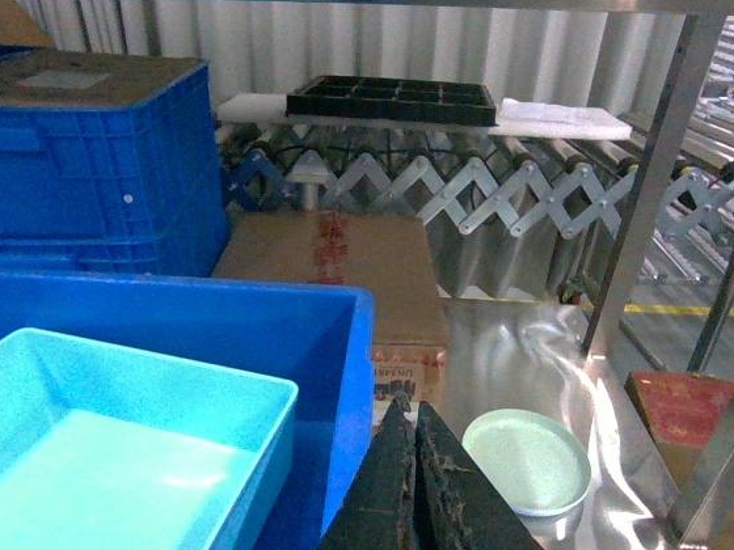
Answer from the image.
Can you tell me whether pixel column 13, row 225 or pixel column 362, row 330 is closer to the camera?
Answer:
I'd say pixel column 362, row 330.
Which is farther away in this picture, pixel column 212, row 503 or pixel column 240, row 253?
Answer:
It would be pixel column 240, row 253.
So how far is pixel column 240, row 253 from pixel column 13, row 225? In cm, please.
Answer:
approx 36.9 centimetres
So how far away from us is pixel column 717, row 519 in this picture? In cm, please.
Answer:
That's 63.5 centimetres.
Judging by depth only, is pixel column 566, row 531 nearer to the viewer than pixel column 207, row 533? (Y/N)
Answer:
N
